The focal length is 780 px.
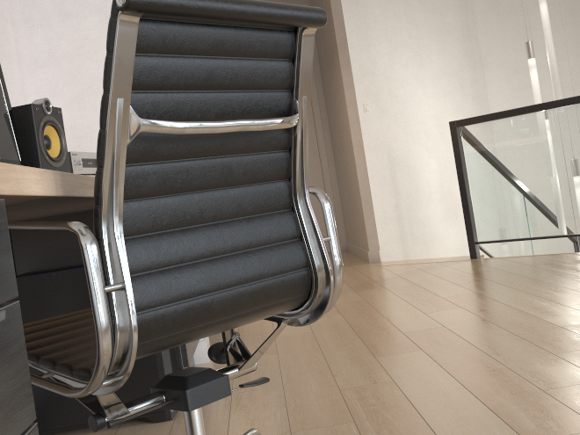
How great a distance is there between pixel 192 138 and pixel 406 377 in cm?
156

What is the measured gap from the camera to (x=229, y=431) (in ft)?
7.55

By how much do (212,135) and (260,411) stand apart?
4.41 feet

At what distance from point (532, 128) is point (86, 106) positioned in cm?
315

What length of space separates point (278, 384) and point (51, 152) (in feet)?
3.69

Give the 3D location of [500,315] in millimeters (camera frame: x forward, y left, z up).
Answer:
(3417, -913, -422)

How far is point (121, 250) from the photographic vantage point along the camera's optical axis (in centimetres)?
119

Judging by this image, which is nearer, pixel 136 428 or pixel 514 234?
pixel 136 428

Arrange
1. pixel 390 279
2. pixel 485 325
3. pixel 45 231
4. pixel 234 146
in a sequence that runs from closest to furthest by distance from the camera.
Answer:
pixel 234 146
pixel 45 231
pixel 485 325
pixel 390 279

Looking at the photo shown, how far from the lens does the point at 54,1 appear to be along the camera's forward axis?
10.8 ft

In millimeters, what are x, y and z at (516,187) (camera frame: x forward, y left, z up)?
(5358, -1551, 206)

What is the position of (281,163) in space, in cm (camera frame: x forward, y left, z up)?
(149, 2, 10)

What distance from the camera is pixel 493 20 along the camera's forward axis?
8.02 meters

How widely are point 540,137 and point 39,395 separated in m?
3.82

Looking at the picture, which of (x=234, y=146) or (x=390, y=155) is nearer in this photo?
(x=234, y=146)

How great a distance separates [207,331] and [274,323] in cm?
277

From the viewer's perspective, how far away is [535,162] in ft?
17.2

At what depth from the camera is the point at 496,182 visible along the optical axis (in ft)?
17.9

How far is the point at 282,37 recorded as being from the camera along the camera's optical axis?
1417mm

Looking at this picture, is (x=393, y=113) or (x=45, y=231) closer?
(x=45, y=231)

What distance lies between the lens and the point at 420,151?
6.99 meters

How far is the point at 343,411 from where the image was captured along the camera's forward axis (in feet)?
7.62

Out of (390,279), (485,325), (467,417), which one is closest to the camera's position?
(467,417)
